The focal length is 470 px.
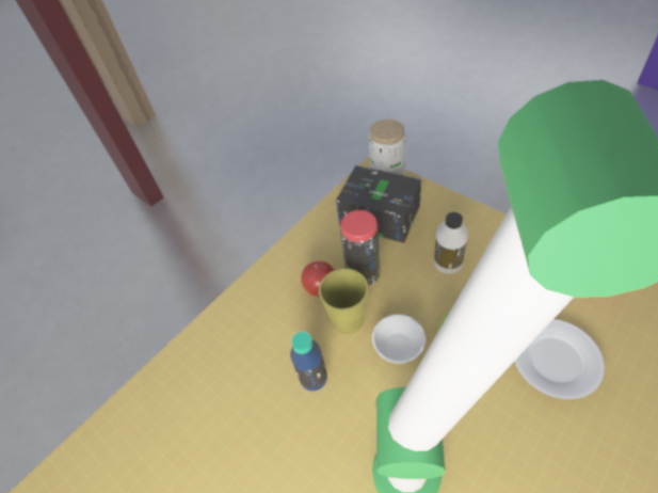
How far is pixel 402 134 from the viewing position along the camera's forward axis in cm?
96.1

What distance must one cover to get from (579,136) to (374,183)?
767 millimetres

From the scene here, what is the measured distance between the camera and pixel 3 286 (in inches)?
73.04

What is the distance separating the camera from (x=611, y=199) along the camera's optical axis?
186 mm

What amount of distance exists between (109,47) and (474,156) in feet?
5.535

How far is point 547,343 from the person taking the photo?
2.628 ft

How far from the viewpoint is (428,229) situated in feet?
3.239

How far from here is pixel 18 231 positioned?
2.038 meters

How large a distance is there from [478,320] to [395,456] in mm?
265

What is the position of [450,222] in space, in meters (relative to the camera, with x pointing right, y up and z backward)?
(0.214, 0.042, -0.825)

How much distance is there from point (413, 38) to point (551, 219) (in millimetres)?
2770

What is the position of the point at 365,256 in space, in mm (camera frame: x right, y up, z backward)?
(65, -18, -838)

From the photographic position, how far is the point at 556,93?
23.4 cm

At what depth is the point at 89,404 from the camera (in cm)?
151.4

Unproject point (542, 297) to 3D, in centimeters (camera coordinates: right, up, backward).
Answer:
(12.0, -2.8, -26.4)

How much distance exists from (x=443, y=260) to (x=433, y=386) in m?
0.518

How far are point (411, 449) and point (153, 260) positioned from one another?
1.558 meters

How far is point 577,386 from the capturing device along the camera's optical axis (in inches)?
29.28
